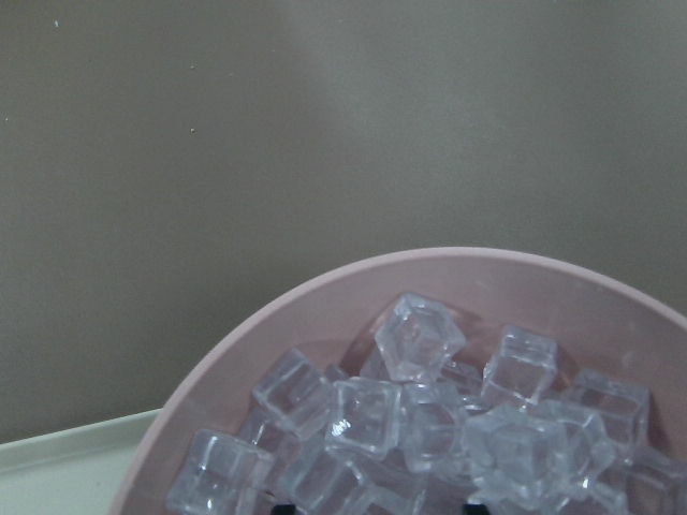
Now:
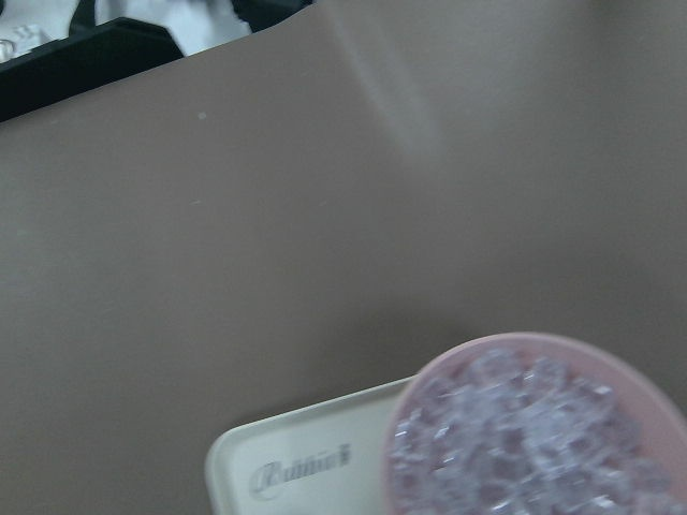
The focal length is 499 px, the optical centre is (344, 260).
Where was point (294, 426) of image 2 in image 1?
[63, 464]
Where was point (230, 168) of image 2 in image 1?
[71, 82]
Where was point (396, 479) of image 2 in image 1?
out of view
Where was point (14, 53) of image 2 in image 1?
out of view
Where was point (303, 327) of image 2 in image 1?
[122, 297]
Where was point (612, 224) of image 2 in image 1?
[615, 179]
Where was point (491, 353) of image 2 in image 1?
[417, 297]
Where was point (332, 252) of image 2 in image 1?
[193, 192]
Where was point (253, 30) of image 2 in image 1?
out of view
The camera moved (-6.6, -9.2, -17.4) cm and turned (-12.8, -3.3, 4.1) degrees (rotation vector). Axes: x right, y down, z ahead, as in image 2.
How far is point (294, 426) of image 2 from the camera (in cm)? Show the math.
Same point in image 1: (63, 464)
Lens distortion: small
With the camera's turn undone = (63, 464) rotated by (12.8, 3.3, -4.1) degrees = (126, 356)
Disparity in x = 126 − 294 = -168 px
Pixels from centre = 126 − 344 = -218 px
Depth = (focal length × move right − pixels from centre × move ahead) / disparity = (499 × (-6.6) − (-218) × (-17.4)) / (-168) = (-3293.4 − 3793.2) / (-168) = -7086.6 / (-168) = 42.2 cm
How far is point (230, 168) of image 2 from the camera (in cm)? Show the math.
Same point in image 1: (71, 82)
Lens distortion: small
With the camera's turn undone = (71, 82) rotated by (12.8, 3.3, -4.1) degrees = (63, -27)
Disparity in y = -27 − 168 = -195 px
Pixels from centre = -27 − 260 = -287 px
Depth = (focal length × move down − pixels from centre × move ahead) / disparity = (499 × (-9.2) − (-287) × (-17.4)) / (-195) = (-4590.8 − 4993.8) / (-195) = -9584.6 / (-195) = 49.2 cm
